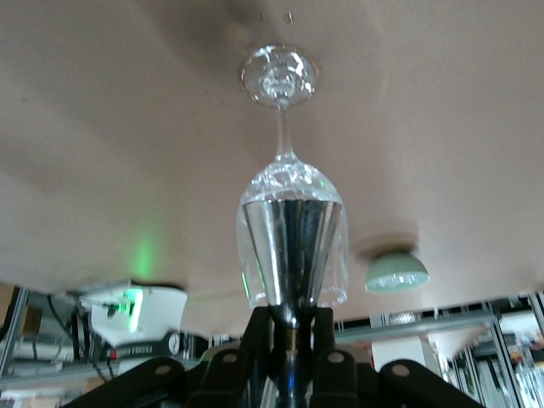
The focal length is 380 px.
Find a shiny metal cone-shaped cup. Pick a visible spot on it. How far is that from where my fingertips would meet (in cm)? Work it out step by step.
Where the fingertips would meet: pixel (291, 344), depth ≈ 16.4 cm
Shiny metal cone-shaped cup: pixel (291, 231), depth ≈ 13.8 cm
Ahead = object depth − fingertip depth = 13.8 − 16.4 = -2.6 cm
Right of the fingertips ≈ 0.2 cm
Down from the fingertips ≈ -5.1 cm
Total distance = √(ahead² + right² + down²) = √((-2.6)² + 0.2² + (-5.1)²) = 5.7 cm
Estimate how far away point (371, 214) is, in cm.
60.2
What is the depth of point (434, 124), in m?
0.412
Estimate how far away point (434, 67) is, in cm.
33.8
